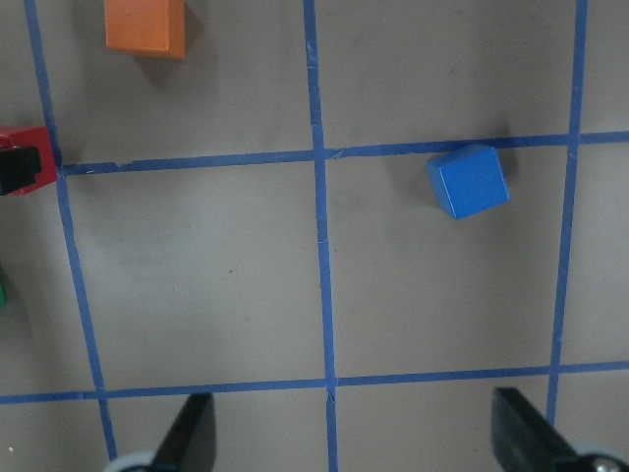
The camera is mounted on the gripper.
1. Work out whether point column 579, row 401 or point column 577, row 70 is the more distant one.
point column 579, row 401
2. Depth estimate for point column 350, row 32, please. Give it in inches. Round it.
16
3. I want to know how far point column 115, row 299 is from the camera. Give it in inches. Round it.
18
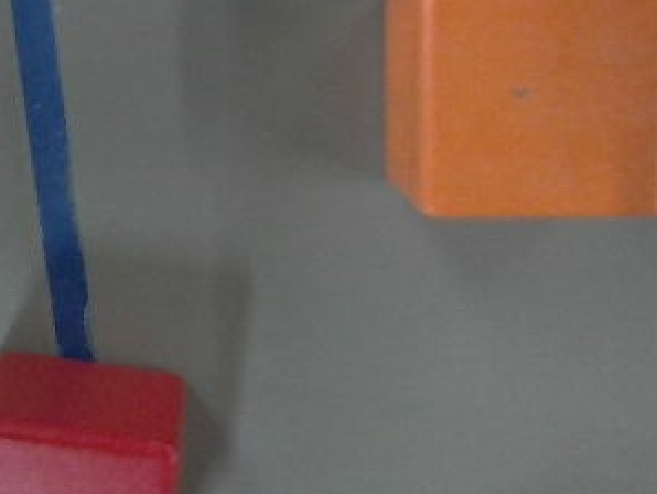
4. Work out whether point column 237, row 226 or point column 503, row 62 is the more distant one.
point column 237, row 226
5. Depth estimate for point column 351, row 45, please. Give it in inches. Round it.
10
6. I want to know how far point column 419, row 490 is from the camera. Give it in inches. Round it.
11
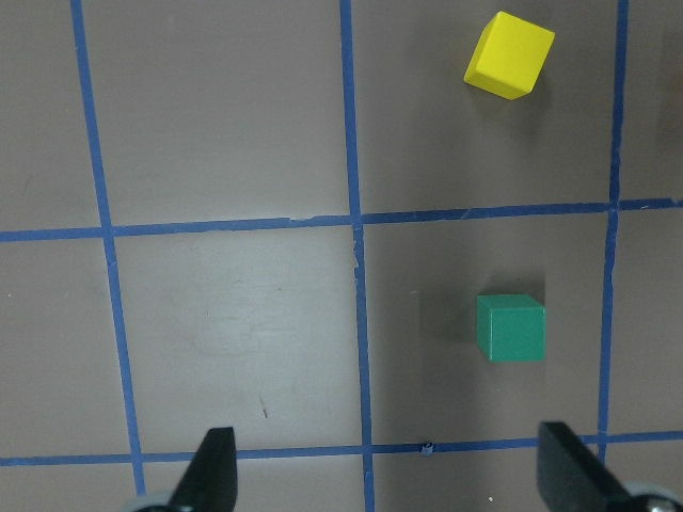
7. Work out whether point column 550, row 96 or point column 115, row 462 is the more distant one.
point column 115, row 462
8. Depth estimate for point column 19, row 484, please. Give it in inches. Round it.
21
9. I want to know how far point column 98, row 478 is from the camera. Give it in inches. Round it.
21
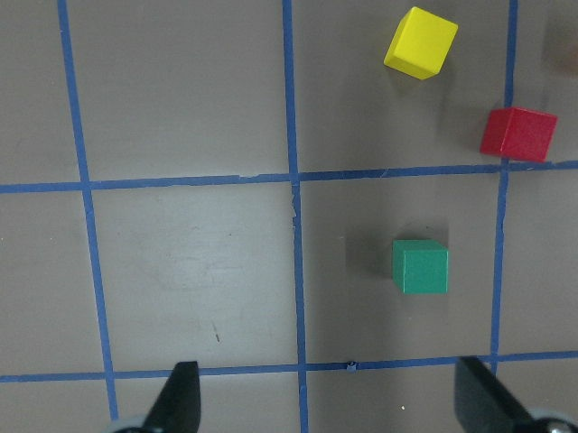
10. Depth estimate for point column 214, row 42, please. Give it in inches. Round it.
18
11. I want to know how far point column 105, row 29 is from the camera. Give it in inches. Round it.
18
